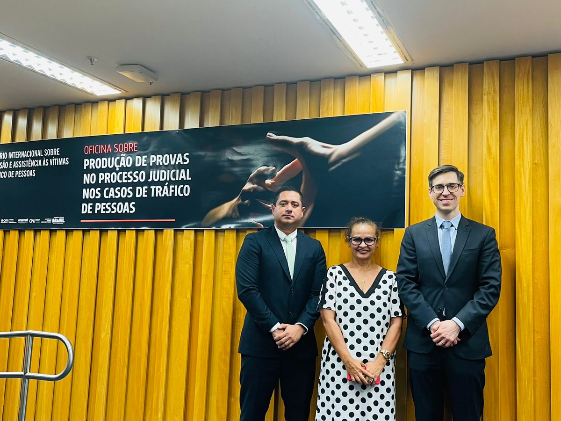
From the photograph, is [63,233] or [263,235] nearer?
[263,235]

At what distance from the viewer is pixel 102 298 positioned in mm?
5216

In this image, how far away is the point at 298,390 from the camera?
3.94 m

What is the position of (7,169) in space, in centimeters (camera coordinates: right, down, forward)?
(-280, -42, 582)

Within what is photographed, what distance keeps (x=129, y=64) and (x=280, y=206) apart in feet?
5.61

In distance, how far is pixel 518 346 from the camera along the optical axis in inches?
151

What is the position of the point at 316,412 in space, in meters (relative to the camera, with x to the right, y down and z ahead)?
(0.26, 1.45, 4.02)

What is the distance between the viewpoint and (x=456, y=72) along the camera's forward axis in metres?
4.25

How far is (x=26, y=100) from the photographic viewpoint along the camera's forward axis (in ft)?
18.4

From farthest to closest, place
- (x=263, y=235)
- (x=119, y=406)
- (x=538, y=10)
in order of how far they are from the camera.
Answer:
(x=119, y=406)
(x=263, y=235)
(x=538, y=10)

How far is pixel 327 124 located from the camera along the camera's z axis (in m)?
4.57

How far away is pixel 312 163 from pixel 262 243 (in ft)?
2.79

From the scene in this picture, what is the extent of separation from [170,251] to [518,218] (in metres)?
2.88

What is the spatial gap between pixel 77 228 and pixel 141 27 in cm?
228

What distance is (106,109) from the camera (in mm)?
5517

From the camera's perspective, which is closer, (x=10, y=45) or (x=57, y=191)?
(x=10, y=45)

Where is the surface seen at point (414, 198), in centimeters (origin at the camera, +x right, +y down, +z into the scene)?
(101, -9, 422)

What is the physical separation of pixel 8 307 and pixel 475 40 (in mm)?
4860

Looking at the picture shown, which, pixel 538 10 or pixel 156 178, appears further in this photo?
pixel 156 178

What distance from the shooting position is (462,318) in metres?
3.46

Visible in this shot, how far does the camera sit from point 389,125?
4.35 metres

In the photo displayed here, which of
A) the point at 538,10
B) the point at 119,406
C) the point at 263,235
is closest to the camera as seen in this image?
the point at 538,10

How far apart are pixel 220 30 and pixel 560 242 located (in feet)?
9.05
